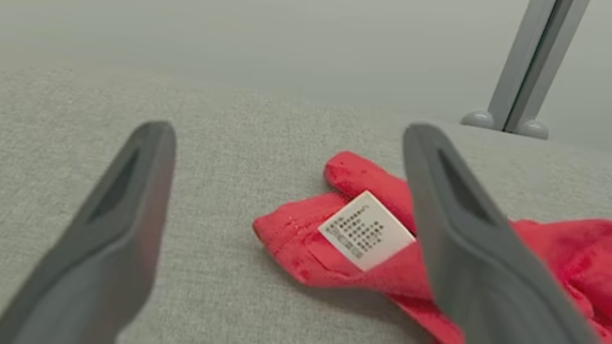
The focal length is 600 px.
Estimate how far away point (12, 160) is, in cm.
31.5
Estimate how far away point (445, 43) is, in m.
0.719
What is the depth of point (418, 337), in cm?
25.4
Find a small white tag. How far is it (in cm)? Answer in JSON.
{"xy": [365, 232], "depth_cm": 24.5}
